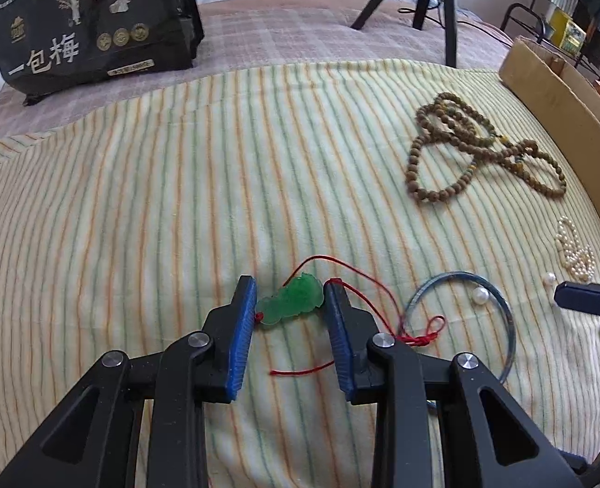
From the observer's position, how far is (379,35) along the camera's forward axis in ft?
0.861

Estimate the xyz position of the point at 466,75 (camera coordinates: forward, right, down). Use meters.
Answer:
(0.236, 0.189, -0.178)

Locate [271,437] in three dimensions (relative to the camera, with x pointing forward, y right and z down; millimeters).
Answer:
(94, -10, 77)

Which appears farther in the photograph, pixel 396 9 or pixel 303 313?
pixel 396 9

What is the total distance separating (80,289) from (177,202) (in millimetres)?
70

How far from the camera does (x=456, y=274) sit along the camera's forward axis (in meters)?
0.130

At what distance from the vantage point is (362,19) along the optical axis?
0.267 m

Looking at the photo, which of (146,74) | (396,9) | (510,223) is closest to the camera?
(510,223)

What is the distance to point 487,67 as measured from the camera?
0.867 ft

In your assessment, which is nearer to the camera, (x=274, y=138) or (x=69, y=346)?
(x=69, y=346)

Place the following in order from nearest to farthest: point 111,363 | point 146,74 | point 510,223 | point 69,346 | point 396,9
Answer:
point 111,363, point 69,346, point 510,223, point 146,74, point 396,9

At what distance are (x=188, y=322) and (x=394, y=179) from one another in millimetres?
131

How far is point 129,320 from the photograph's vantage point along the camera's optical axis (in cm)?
10.8

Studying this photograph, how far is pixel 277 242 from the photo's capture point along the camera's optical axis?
0.435 feet

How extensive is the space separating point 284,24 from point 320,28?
0.138 ft

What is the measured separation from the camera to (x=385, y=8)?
32.1 centimetres

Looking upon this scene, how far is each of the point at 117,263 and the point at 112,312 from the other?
0.98 inches

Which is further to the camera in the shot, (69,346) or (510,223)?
(510,223)

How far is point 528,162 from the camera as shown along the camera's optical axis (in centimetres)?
17.7

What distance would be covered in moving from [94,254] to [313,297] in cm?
11.1

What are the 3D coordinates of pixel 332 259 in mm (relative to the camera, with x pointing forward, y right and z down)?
(131, 15, 7)

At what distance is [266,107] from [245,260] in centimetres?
10.9

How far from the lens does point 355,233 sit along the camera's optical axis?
0.138 metres
